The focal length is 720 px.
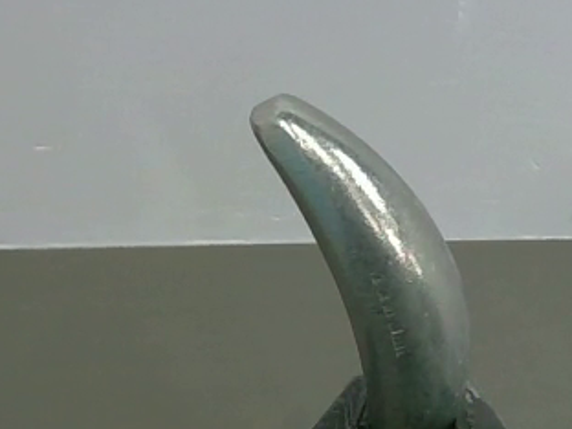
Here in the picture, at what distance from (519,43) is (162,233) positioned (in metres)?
0.238

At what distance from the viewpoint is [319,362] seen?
1.292 feet

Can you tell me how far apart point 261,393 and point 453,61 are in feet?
0.710

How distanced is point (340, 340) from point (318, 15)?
0.176m

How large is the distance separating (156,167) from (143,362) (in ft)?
0.347

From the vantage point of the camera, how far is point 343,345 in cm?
40.7

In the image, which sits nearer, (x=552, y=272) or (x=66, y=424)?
(x=66, y=424)

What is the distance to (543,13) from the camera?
0.411 m

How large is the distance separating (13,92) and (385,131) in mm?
198

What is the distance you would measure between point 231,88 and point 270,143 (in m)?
0.297

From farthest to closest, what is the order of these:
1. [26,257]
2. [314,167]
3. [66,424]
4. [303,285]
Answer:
[303,285], [26,257], [66,424], [314,167]

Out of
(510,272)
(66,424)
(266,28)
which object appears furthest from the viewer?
(510,272)

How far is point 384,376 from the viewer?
0.101 m

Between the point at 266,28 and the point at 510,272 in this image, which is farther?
the point at 510,272

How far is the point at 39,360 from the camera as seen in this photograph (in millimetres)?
357

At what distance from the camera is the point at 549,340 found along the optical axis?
1.487 feet

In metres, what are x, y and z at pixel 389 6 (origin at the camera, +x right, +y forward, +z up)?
(0.055, 0.382, 0.107)

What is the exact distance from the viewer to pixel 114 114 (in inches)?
14.98

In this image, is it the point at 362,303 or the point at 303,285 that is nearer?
the point at 362,303

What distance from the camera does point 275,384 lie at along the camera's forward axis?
1.228 feet

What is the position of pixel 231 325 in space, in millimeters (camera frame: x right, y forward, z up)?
(-29, 402, -62)

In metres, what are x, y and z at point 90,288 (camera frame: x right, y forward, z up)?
(-0.102, 0.401, -0.041)

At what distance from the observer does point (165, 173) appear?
0.411m
